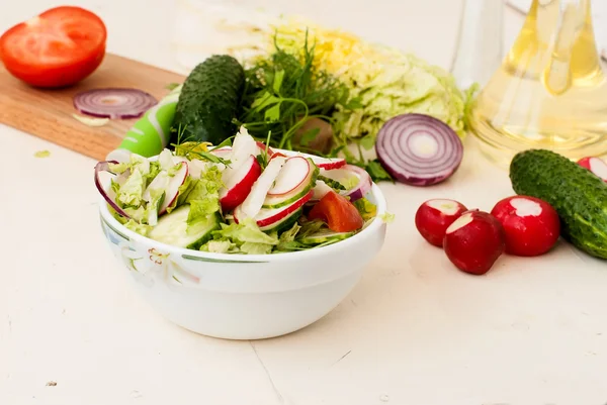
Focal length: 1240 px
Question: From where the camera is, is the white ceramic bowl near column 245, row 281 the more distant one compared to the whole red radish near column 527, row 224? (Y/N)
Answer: N

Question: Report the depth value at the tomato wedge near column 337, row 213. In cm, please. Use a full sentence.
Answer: The z-distance from the camera to the tomato wedge near column 337, row 213 is 65.8 centimetres.

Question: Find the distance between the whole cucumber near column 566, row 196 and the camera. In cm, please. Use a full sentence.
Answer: Measured from the camera, the whole cucumber near column 566, row 196 is 79.7 centimetres away.

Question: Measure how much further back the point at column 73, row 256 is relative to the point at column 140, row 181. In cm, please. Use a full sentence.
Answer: The difference in camera distance, the point at column 73, row 256 minus the point at column 140, row 181, is 10.6 centimetres.

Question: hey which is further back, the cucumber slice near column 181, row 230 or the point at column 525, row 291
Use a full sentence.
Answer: Between the cucumber slice near column 181, row 230 and the point at column 525, row 291, the one lying at greater depth is the point at column 525, row 291.

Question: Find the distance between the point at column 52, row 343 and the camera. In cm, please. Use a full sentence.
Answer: The estimated depth of the point at column 52, row 343 from the camera is 68.0 centimetres.

